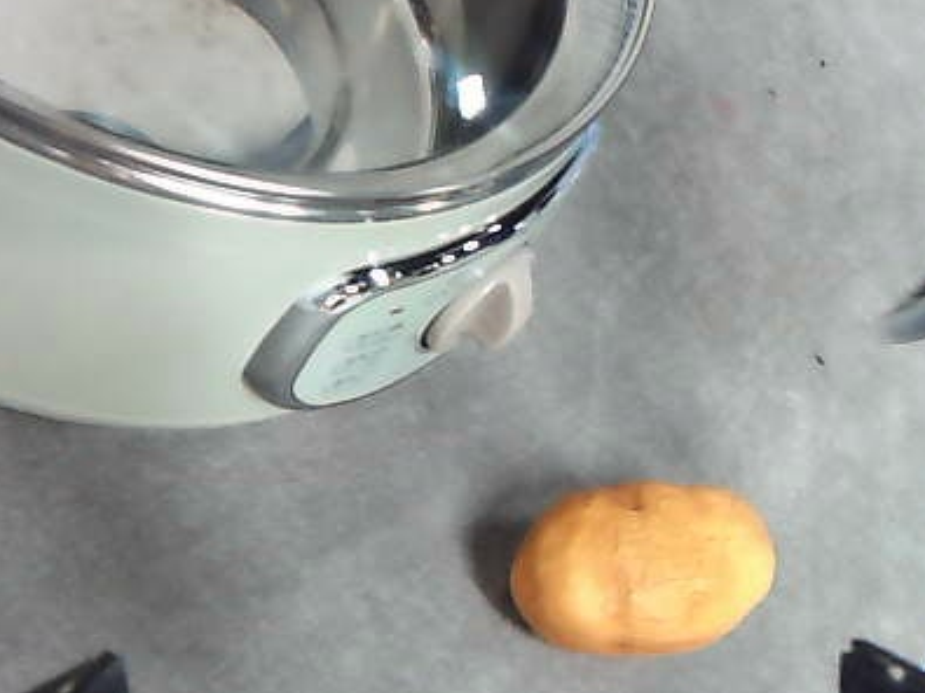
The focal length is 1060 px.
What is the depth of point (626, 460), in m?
0.415
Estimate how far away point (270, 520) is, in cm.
33.8
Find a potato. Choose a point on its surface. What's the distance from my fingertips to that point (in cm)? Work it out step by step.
Where the fingertips would meet: pixel (485, 681), depth ≈ 13.3 cm
Potato: pixel (645, 570), depth ≈ 34.8 cm
Ahead = object depth - fingertip depth = 34.8 - 13.3 = 21.5 cm
Right of the fingertips ≈ 5.2 cm
Down from the fingertips ≈ 0.7 cm
Total distance = √(ahead² + right² + down²) = √(21.5² + 5.2² + 0.7²) = 22.1 cm
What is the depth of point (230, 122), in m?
0.370
